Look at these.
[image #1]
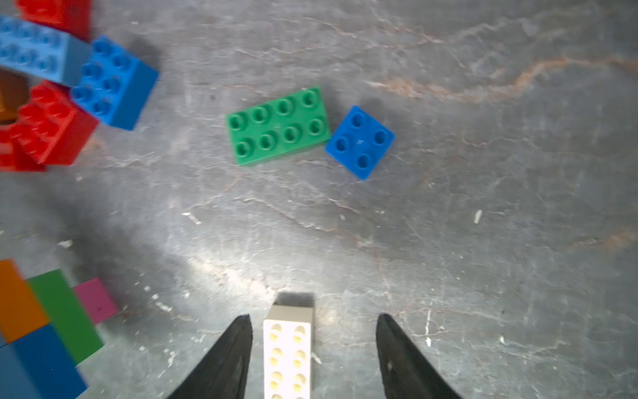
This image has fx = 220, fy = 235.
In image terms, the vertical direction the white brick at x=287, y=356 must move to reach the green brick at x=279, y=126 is up.
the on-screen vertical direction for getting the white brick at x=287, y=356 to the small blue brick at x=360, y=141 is up
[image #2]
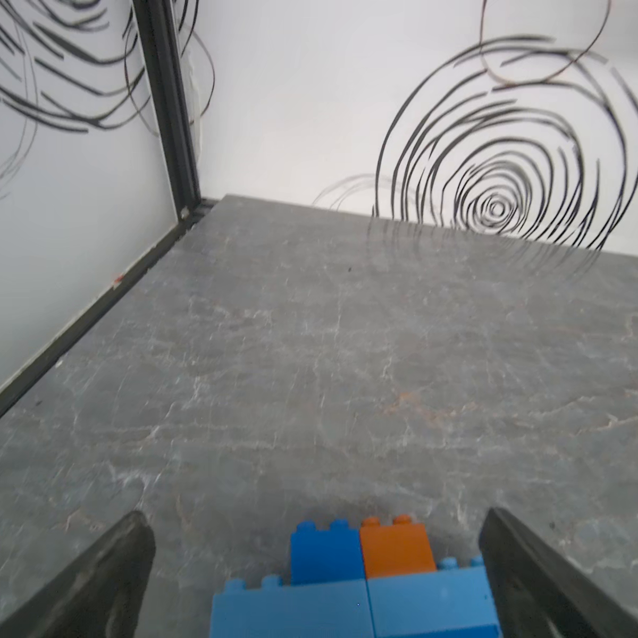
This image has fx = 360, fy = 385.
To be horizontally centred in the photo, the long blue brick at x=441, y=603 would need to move left.
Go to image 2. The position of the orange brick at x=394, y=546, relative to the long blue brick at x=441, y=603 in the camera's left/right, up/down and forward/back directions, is 1.6 centimeters left, 1.3 centimeters up and 1.6 centimeters forward.
